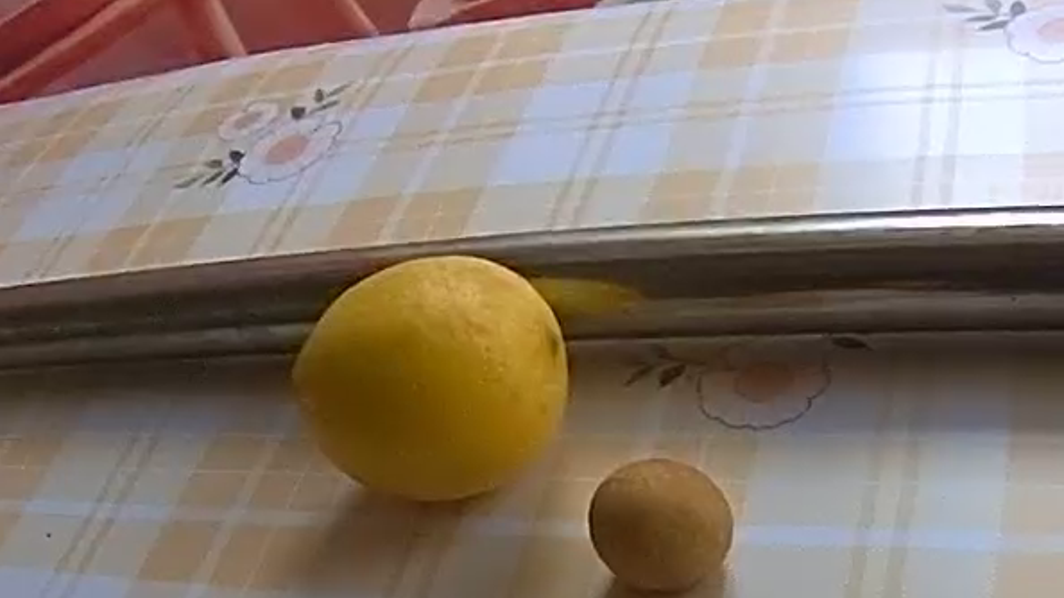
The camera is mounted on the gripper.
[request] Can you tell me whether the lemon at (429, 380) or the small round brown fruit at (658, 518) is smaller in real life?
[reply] small round brown fruit
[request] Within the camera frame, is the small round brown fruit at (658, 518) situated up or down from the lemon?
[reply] down
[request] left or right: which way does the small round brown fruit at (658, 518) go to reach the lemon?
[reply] left
